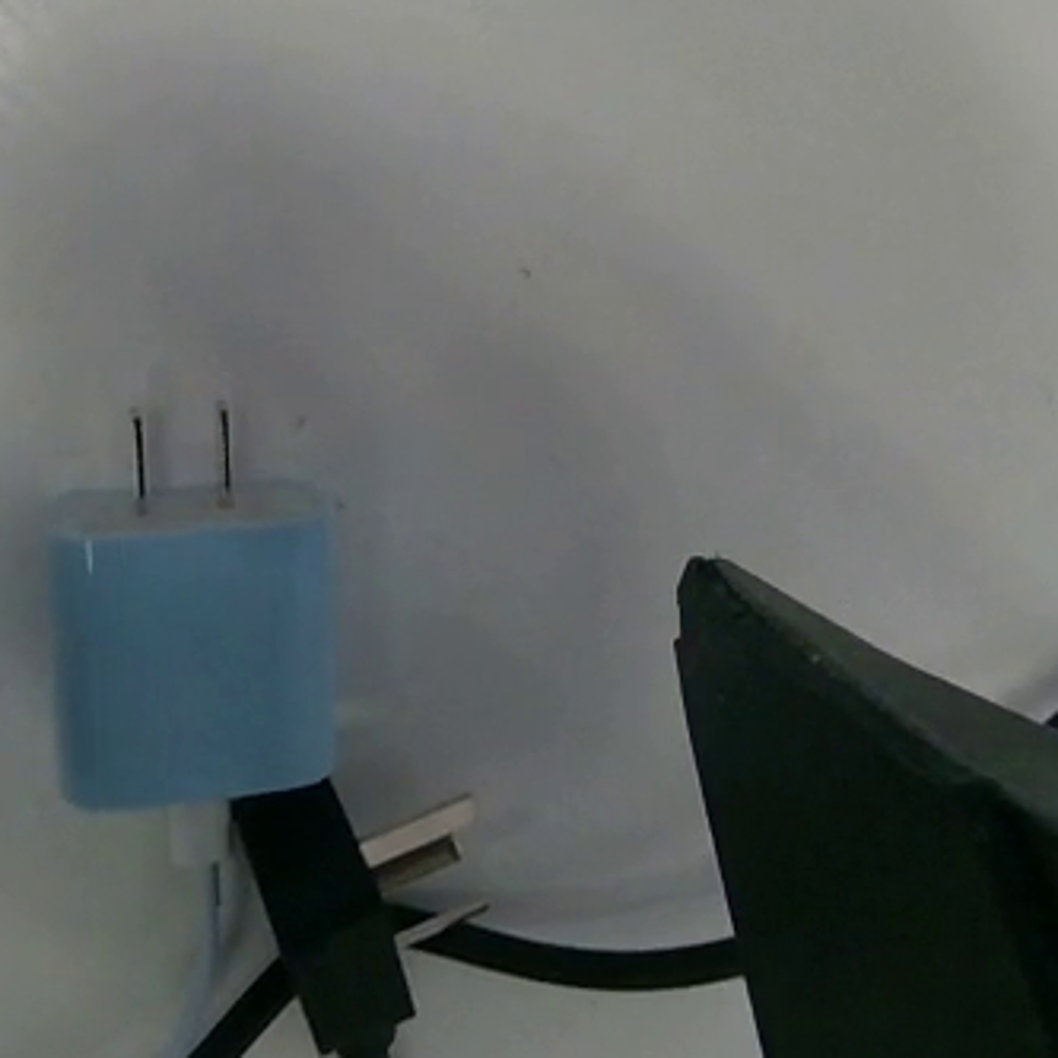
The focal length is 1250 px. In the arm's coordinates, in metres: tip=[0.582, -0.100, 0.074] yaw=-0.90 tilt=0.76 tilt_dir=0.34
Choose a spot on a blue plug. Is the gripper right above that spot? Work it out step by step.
Blue plug: pixel (192, 595)
Spot straight below the gripper: (270, 524)
Offset right in the picture ≈ -0.011 m
Offset up in the picture ≈ -0.009 m
Picture right, in the arm's axes = (cos(yaw), sin(yaw)) = (cos(-0.90), sin(-0.90)) = (0.622, -0.783)
Picture up, in the arm's axes = (-sin(yaw), cos(yaw)) = (0.783, 0.622)
Move = offset right × picture right + offset up × picture up = -0.011 × (0.622, -0.783) + (-0.009) × (0.783, 0.622) = (-0.014, 0.003) m
New position = tip + move = (0.582, -0.100) + (-0.014, 0.003) = (0.568, -0.097) m
Distance to move = √((-0.014)² + 0.003²) = 0.014 m
Lined up (within 0.02 m)? 0.014 < 0.02, so yes
